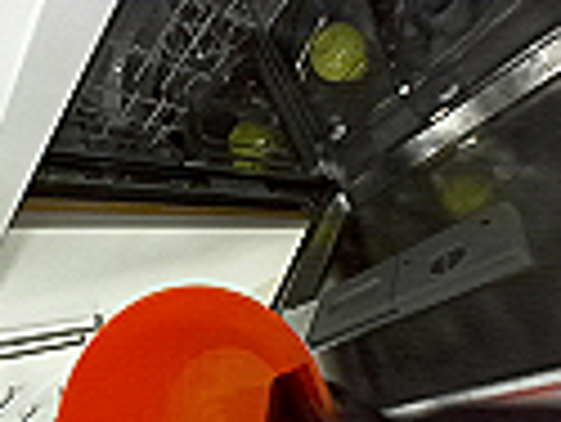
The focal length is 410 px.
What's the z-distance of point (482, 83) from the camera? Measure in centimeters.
74.5 cm
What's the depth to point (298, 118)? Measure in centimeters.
85.9 cm
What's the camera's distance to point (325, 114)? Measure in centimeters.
88.3 cm
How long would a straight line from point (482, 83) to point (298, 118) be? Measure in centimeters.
33.5 cm
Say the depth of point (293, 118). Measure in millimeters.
857 mm
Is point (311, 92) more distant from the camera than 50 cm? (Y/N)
Y
